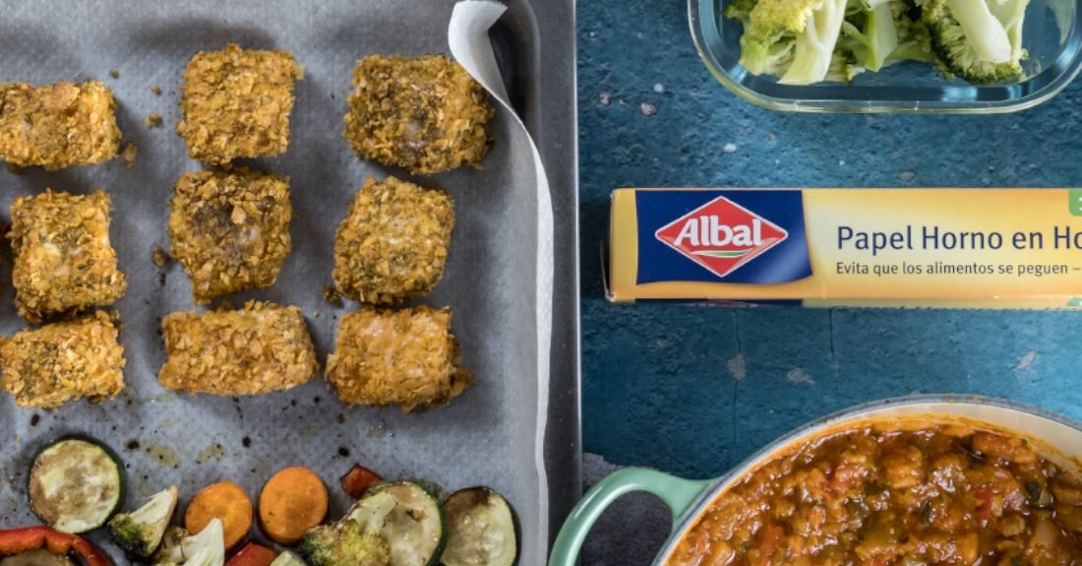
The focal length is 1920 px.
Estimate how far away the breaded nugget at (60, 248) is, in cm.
86.3
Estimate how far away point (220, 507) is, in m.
0.870
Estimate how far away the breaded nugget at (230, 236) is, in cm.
86.3
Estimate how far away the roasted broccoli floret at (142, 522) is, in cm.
85.9
